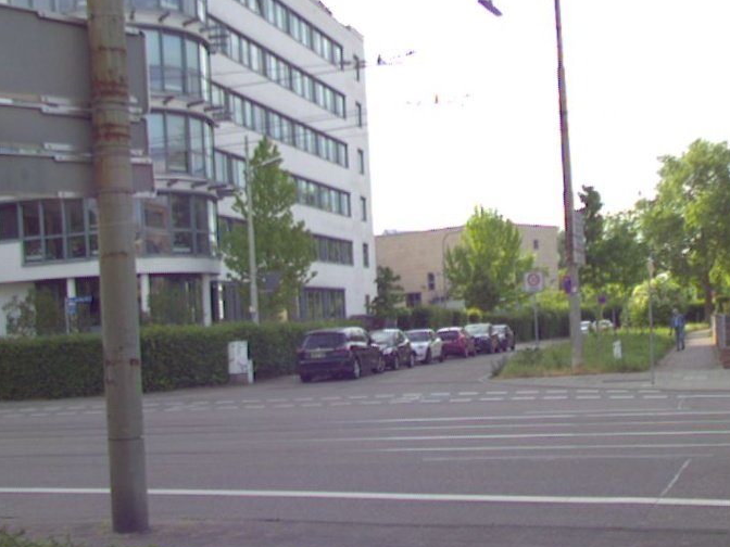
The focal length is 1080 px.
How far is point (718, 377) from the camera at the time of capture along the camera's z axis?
91.0ft

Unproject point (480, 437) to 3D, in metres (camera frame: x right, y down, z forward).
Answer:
(1.73, 2.41, 16.24)

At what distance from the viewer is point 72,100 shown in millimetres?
9354

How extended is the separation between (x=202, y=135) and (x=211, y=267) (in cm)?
516

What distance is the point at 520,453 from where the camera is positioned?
14145mm

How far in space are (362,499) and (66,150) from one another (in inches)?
181

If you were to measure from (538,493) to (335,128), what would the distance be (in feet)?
195

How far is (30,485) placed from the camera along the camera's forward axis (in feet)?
45.2

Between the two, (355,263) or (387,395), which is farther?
(355,263)

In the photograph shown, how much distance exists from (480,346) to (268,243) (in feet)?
59.1

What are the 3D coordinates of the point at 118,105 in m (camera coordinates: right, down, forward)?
(-2.11, -1.39, 9.34)

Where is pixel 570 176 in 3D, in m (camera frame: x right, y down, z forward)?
(5.77, -2.63, 30.85)

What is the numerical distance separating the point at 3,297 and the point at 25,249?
2.20 meters

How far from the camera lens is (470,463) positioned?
13.4m

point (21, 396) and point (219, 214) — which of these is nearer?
point (21, 396)

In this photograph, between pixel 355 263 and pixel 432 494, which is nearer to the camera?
pixel 432 494

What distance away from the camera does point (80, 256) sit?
4395cm

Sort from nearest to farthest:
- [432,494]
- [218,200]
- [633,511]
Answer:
[633,511] → [432,494] → [218,200]

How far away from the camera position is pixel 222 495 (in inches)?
469

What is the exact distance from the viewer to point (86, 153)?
9388 mm

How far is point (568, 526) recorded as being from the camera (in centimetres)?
932

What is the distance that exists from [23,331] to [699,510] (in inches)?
1246

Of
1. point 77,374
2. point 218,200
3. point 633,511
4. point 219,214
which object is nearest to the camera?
point 633,511
